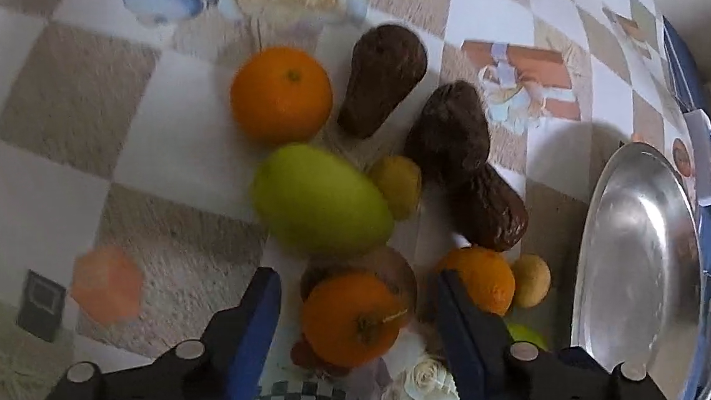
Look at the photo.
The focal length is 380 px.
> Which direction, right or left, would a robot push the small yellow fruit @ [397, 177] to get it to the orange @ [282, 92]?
left
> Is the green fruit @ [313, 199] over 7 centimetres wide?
No
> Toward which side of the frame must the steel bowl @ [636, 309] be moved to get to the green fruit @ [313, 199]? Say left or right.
left
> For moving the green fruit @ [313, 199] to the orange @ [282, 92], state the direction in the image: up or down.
up
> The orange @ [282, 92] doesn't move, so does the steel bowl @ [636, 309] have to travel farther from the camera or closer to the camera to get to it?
closer
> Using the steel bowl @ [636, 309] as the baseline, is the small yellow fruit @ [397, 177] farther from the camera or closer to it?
closer
